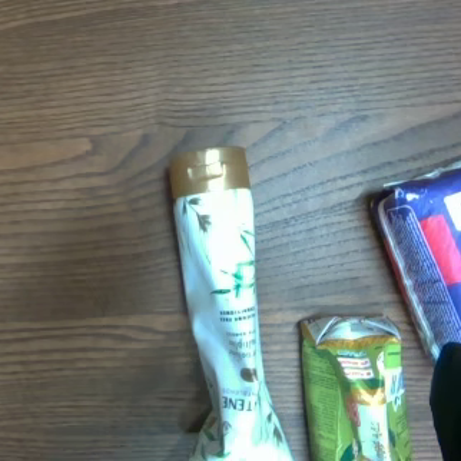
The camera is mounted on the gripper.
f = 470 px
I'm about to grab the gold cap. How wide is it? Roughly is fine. Looks like 1in.
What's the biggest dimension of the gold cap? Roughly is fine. 2in end to end.
